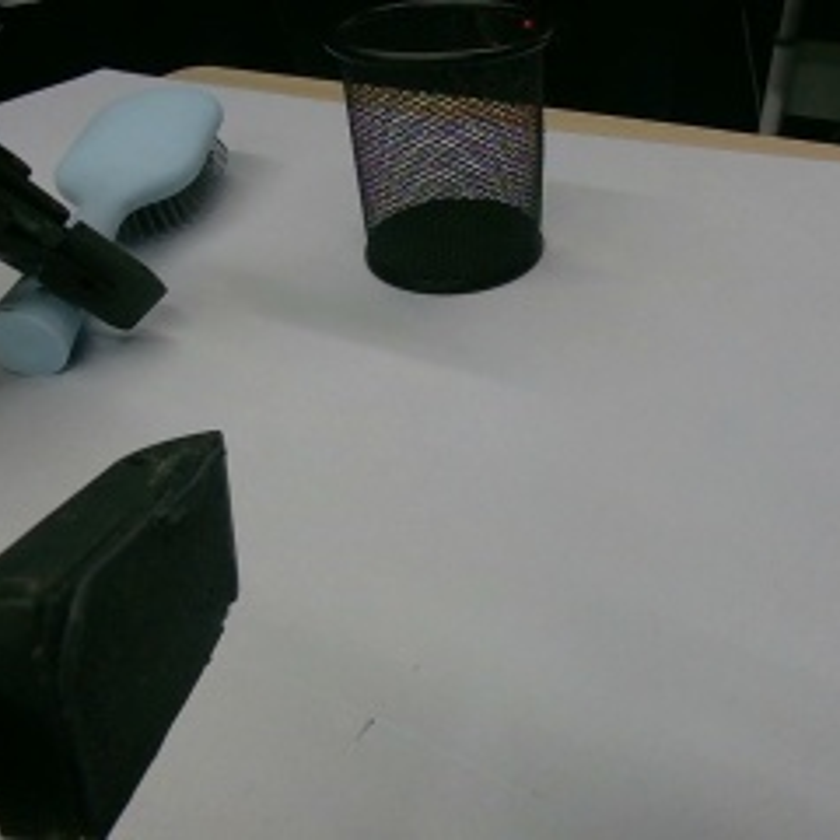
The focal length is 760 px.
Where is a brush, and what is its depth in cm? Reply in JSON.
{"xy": [141, 166], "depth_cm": 36.3}
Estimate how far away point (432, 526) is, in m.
0.229
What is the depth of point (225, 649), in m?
0.198
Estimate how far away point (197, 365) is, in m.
0.297
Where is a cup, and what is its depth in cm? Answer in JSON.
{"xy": [439, 57], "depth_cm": 26.2}
